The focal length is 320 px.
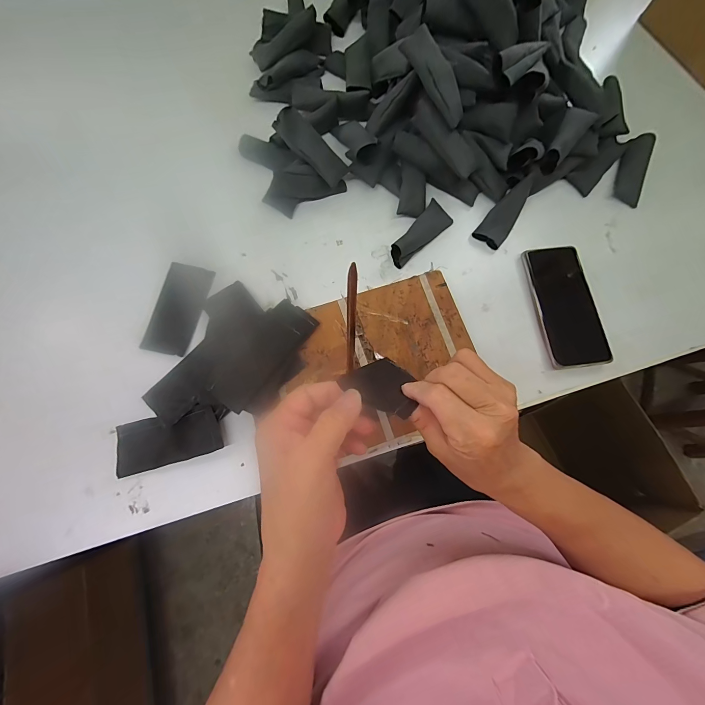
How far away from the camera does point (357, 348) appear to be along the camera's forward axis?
381 millimetres

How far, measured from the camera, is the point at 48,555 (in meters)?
0.330

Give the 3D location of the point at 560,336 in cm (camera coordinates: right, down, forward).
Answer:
(25.7, -2.0, 39.3)

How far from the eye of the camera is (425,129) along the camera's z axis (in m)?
0.399

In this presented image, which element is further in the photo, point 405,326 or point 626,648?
point 405,326

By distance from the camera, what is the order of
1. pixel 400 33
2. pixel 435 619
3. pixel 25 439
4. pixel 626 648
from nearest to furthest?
1. pixel 626 648
2. pixel 435 619
3. pixel 25 439
4. pixel 400 33

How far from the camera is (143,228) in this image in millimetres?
510

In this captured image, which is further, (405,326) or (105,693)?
(105,693)

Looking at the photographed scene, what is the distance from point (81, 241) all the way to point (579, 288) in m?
0.691

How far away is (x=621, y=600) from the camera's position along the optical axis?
21.0cm

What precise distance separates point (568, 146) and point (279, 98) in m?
0.406

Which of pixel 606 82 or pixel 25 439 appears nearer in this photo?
pixel 25 439

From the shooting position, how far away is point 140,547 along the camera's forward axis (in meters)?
0.997

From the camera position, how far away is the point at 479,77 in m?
0.393

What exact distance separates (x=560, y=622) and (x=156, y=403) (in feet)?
1.350

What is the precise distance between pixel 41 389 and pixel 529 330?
0.607 meters

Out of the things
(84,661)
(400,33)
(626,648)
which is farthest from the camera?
(84,661)

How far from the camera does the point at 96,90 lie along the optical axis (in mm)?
465

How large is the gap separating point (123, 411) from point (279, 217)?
31.0 centimetres

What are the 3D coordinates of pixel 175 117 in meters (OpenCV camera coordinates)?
(-0.286, -0.380, 0.514)

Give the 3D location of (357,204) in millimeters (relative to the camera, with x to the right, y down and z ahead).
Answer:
(7, -209, 447)

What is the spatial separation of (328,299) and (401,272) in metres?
0.105

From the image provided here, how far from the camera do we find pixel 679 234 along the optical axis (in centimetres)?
48.6
